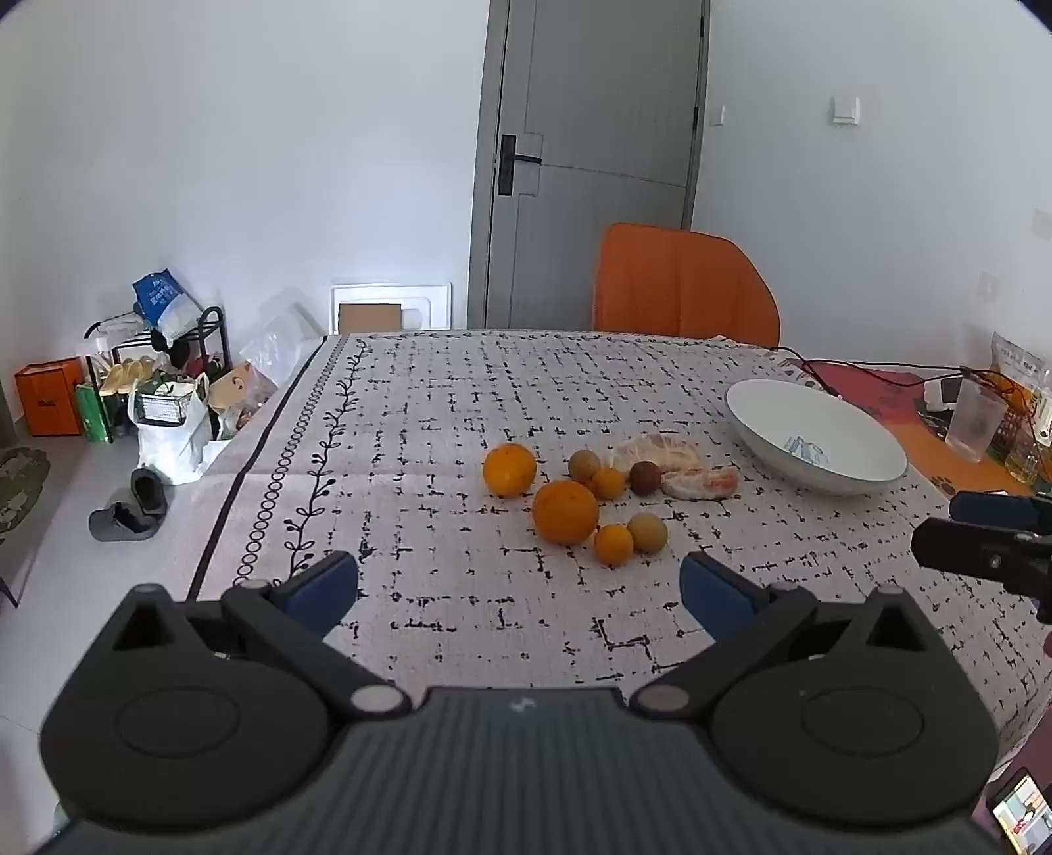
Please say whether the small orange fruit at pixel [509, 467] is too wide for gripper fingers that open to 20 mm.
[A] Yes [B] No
A
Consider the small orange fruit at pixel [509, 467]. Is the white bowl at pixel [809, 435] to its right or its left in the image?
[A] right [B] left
A
